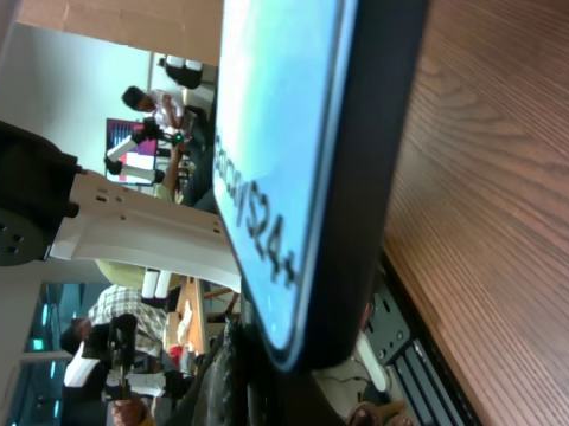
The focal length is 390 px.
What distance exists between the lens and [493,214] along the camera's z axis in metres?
0.346

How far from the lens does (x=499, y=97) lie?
13.78 inches

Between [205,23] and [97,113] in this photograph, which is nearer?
[205,23]

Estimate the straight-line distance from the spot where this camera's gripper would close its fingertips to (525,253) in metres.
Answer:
0.296

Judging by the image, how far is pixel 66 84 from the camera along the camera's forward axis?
383.1cm

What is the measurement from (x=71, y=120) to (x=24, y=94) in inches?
19.64

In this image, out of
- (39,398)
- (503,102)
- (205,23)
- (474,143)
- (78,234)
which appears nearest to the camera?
(78,234)

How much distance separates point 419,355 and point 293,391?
14.46 inches

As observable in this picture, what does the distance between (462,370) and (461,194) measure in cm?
16.5

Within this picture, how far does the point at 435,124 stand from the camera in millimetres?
420

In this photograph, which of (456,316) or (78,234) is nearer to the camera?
(78,234)

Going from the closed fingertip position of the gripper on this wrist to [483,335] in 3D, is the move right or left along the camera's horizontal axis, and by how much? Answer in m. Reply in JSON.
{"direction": "right", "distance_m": 0.178}

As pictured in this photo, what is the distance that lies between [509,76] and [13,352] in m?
5.239

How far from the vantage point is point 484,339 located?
0.343 m

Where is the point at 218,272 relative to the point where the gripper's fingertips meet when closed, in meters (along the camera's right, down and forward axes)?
(-0.058, 0.022, 0.265)

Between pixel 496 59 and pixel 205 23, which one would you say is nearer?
pixel 496 59

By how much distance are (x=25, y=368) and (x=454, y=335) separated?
5.040 metres

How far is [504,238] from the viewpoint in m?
0.334

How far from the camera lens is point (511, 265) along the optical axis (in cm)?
32.5

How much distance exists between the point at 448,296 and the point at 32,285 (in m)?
5.529

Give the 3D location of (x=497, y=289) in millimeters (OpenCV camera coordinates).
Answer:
(181, 65, 336)

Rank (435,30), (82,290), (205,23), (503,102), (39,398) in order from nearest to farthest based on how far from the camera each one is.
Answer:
1. (503,102)
2. (435,30)
3. (205,23)
4. (39,398)
5. (82,290)

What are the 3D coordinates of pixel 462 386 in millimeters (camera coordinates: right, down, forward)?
(163, 159, 359)

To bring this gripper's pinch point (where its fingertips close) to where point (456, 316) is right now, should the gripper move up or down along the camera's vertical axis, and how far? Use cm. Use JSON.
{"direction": "down", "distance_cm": 6.4}

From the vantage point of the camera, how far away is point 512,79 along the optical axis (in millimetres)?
339

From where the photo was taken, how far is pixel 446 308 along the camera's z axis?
384mm

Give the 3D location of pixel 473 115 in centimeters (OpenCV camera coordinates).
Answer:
(18.0, -9.4, 37.4)
